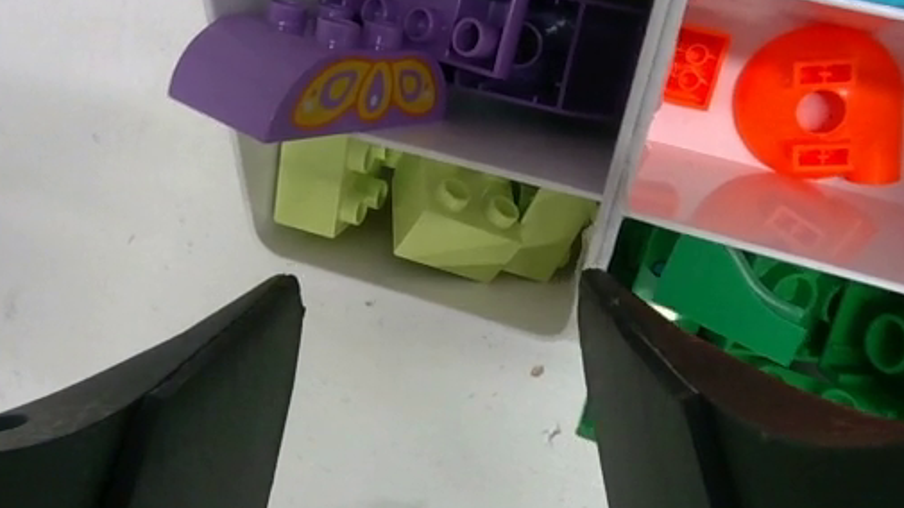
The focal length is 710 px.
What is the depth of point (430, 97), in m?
0.18
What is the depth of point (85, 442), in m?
0.07
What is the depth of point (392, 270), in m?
0.20
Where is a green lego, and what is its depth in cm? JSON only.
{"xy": [330, 183], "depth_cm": 19.5}
